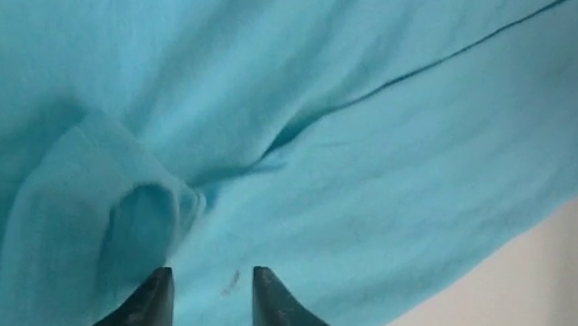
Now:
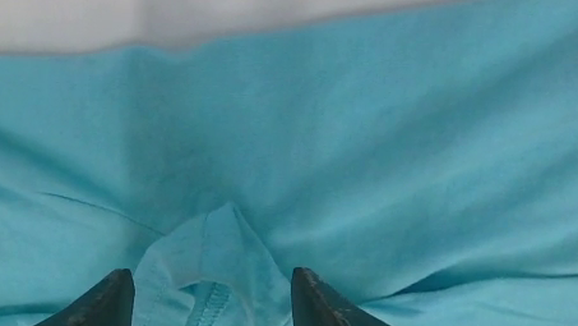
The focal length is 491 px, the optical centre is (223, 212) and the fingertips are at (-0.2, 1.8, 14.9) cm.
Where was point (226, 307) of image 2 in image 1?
[137, 223]
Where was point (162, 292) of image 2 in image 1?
[66, 229]
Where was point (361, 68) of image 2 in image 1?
out of view
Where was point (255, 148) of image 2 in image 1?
[97, 41]
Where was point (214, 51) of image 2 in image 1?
out of view
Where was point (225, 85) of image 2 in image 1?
out of view
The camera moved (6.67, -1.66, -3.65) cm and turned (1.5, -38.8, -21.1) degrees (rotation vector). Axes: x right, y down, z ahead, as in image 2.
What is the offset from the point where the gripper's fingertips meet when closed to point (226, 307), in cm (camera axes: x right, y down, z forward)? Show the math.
Match in image 1: (137, 223)
Lens distortion: small
Corrected for the turn = (137, 223) rotated by (-1.5, 38.8, 21.1) degrees = (484, 271)
Parallax in x = 484 - 226 = 258 px
Pixels from centre = 484 - 223 = 261 px
Depth = (focal length · move right - pixels from centre · move ahead) / parallax = (491 · 6.67 - 261 · (-3.65)) / 258 = (3274.97 - (-952.65)) / 258 = 4227.62 / 258 = 16.4 cm
Right of the camera = (x - centre x) · depth / focal length = (226 - 223) · 16.4 / 491 = 0.1 cm
Down from the camera = (y - centre y) · depth / focal length = (307 - 212) · 16.4 / 491 = 3.2 cm
From the fingertips = (right, down, depth) - fingertips = (0.1, 3.2, 16.4) - (-0.2, 1.8, 14.9) = (0.3, 1.4, 1.5) cm
Would closing now pinch that exact spot? no
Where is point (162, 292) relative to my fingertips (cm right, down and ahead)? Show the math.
Match in image 1: (66, 229)
Lens distortion: small
Corrected for the turn = (66, 229) rotated by (-1.5, 38.8, 21.1) degrees = (406, 247)
Parallax in x = 406 - 162 = 244 px
Pixels from centre = 406 - 223 = 183 px
Depth = (focal length · move right - pixels from centre · move ahead) / parallax = (491 · 6.67 - 183 · (-3.65)) / 244 = (3274.97 - (-667.95)) / 244 = 3942.92 / 244 = 16.2 cm
Right of the camera = (x - centre x) · depth / focal length = (162 - 223) · 16.2 / 491 = -2.0 cm
Down from the camera = (y - centre y) · depth / focal length = (292 - 212) · 16.2 / 491 = 2.6 cm
From the fingertips = (right, down, depth) - fingertips = (-2.0, 2.6, 16.2) - (-0.2, 1.8, 14.9) = (-1.8, 0.8, 1.3) cm
Would closing now pinch that exact spot? maybe
